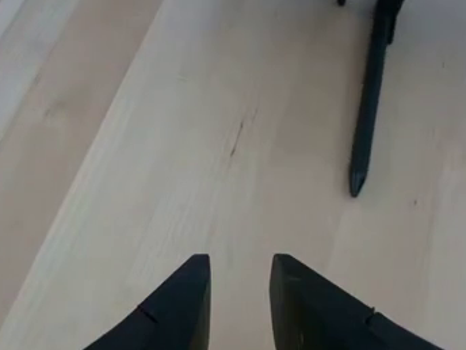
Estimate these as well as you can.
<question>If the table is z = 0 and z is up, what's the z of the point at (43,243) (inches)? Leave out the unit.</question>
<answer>0.0</answer>
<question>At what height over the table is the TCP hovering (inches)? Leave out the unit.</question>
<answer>4.4</answer>
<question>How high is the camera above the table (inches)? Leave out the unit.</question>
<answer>8.8</answer>
